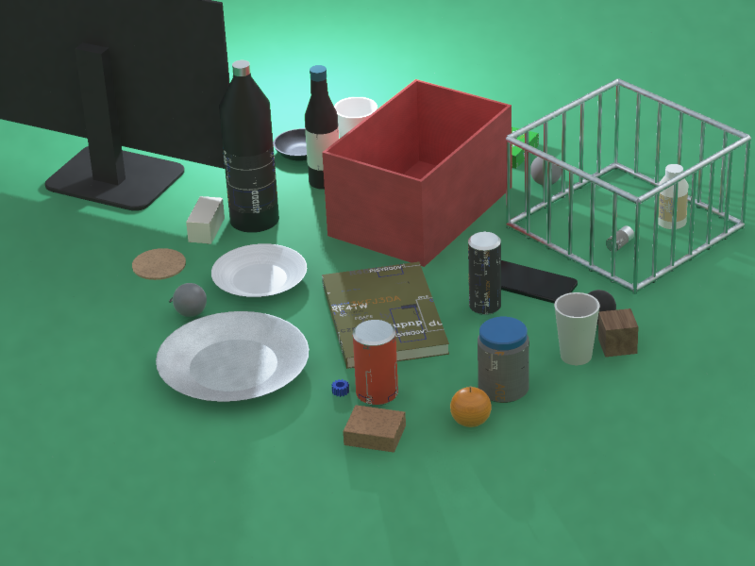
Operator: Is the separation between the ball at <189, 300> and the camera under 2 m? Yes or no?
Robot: no
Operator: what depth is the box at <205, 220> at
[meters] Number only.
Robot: 3.50
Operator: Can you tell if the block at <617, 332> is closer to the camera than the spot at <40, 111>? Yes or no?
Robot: yes
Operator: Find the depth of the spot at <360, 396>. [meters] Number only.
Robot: 3.11
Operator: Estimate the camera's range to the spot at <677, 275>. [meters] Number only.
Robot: 3.38
